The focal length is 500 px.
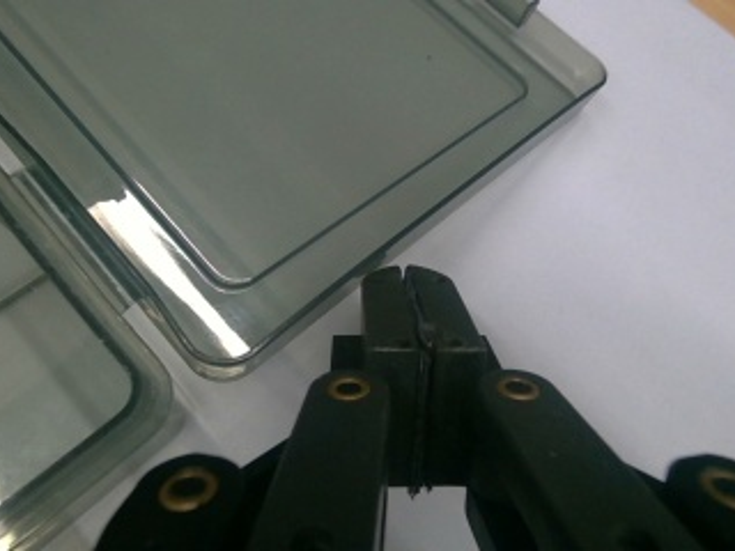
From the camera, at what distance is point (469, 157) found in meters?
0.139

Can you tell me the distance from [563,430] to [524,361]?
0.060 metres

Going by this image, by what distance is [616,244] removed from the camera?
0.135m

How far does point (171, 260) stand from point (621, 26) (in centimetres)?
16.1

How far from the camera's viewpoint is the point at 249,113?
0.435ft

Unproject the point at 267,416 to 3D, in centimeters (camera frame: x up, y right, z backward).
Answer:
(-3.1, -2.2, -10.8)

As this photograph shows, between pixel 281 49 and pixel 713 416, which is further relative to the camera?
pixel 281 49

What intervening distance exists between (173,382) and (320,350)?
0.107ft

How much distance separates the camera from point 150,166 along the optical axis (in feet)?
0.401

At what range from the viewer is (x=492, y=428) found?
2.55 inches

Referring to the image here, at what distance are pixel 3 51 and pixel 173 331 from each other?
0.088 meters

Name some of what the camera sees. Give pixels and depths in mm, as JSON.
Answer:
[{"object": "lid", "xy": [253, 127], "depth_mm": 131}]

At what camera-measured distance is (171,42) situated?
0.448ft

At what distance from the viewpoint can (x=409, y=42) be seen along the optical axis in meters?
0.151

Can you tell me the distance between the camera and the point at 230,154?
0.127 metres

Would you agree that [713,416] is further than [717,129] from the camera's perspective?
No

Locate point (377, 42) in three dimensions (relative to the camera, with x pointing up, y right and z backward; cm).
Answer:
(7.0, 0.3, -14.9)

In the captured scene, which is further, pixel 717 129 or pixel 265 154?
pixel 717 129
